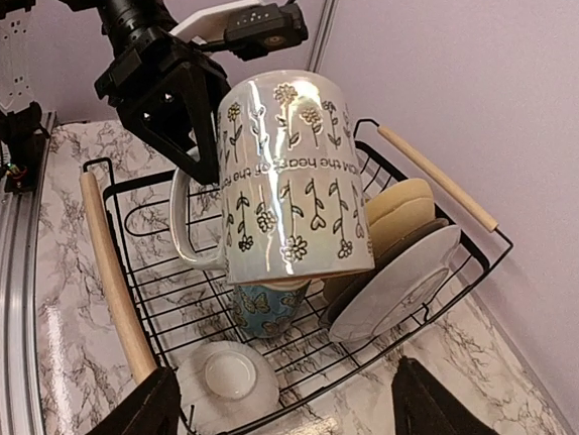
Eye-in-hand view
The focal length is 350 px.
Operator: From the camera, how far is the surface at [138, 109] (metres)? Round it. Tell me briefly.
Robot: The surface at [138, 109] lies at roughly 0.21 m from the camera.
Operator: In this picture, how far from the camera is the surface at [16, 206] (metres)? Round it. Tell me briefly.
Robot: The range from the camera to the surface at [16, 206] is 0.49 m.
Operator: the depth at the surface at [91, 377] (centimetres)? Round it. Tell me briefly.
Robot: The surface at [91, 377] lies at roughly 35 cm from the camera.
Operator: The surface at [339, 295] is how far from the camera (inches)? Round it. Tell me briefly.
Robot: The range from the camera to the surface at [339, 295] is 14 in.
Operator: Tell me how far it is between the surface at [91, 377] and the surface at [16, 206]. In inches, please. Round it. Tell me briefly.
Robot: The Euclidean distance from the surface at [91, 377] to the surface at [16, 206] measures 14 in.
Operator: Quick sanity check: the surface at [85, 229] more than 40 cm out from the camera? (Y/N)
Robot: Y.
